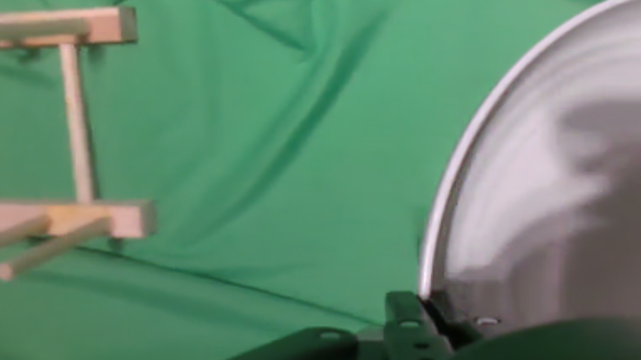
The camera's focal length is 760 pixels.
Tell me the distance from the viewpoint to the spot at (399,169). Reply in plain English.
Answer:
In camera coordinates, the spot at (399,169) has a depth of 16.1 in.
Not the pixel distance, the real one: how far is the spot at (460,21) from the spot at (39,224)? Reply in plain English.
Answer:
The distance separating the spot at (460,21) and the spot at (39,224) is roughly 10.5 in.
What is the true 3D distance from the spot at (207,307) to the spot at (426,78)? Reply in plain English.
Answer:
The segment joining the spot at (207,307) and the spot at (426,78) has a length of 7.5 in.
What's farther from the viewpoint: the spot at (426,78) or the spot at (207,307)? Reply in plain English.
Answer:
Out of the spot at (426,78) and the spot at (207,307), the one further from the camera is the spot at (207,307).
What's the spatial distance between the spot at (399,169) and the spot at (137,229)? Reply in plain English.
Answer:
The distance separating the spot at (399,169) and the spot at (137,229) is roughly 6.2 in.
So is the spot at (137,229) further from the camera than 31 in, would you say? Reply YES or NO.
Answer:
NO
